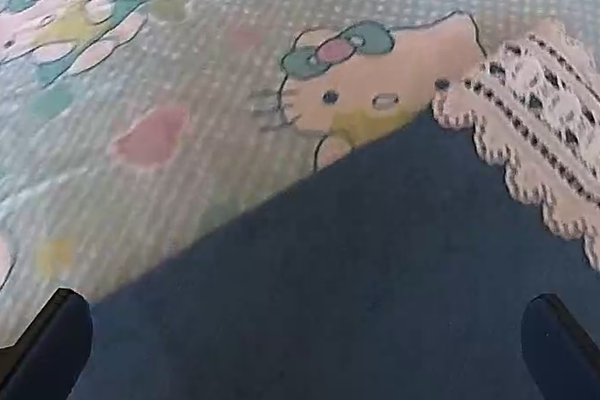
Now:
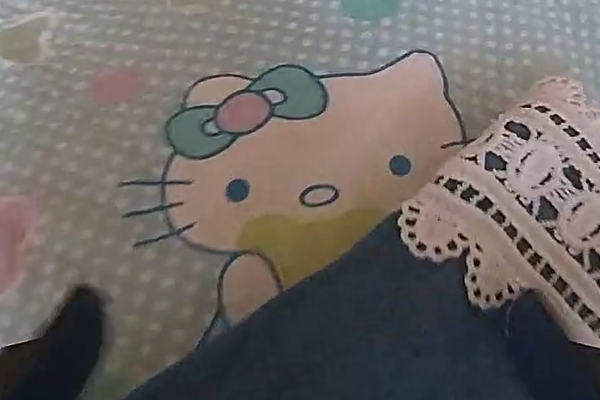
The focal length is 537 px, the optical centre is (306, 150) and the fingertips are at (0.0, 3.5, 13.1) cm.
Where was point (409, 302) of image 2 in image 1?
[436, 156]
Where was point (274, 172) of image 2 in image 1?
[355, 86]
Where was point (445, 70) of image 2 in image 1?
[477, 24]
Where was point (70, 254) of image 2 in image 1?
[213, 137]
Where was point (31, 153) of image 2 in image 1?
[184, 77]
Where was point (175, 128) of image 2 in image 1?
[288, 61]
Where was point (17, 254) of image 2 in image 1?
[175, 138]
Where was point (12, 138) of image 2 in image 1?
[169, 69]
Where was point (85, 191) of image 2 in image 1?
[224, 99]
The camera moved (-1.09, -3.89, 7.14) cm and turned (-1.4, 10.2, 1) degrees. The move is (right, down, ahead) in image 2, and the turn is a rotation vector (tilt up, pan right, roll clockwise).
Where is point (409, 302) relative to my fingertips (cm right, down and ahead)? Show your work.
Same point in image 1: (436, 156)
Lens distortion: small
Corrected for the turn = (436, 156) rotated by (1.4, -10.2, -1) degrees = (338, 141)
Disparity in y = 141 - 302 = -161 px
Pixels from centre = 141 - 150 = -9 px
Depth = (focal length · move down - pixels from centre · move ahead) / disparity = (537 · (-3.89) - (-9) · 7.14) / (-161) = (-2088.93 - (-64.26)) / (-161) = -2024.67 / (-161) = 12.6 cm
Right of the camera ≈ 2.5 cm
Down from the camera ≈ 3.7 cm
Offset = (right, down, depth) - fingertips = (2.5, 3.7, 12.6) - (0.0, 3.5, 13.1) = (2.5, 0.2, -0.5) cm
If I closed now, would that point be between the fingertips? maybe
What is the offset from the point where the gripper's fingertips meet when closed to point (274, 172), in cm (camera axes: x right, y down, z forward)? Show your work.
Same point in image 1: (355, 86)
Lens distortion: small
Corrected for the turn = (355, 86) rotated by (1.4, -10.2, -1) degrees = (258, 73)
Disparity in y = 73 - 172 = -99 px
Pixels from centre = 73 - 150 = -77 px
Depth = (focal length · move down - pixels from centre · move ahead) / disparity = (537 · (-3.89) - (-77) · 7.14) / (-99) = (-2088.93 - (-549.78)) / (-99) = -1539.15 / (-99) = 15.5 cm
Right of the camera = (x - centre x) · depth / focal length = (274 - 306) · 15.5 / 537 = -0.9 cm
Down from the camera = (y - centre y) · depth / focal length = (172 - 150) · 15.5 / 537 = 0.6 cm
Offset = (right, down, depth) - fingertips = (-0.9, 0.6, 15.5) - (0.0, 3.5, 13.1) = (-0.9, -2.9, 2.4) cm
If I closed now, would that point be between the fingertips? no
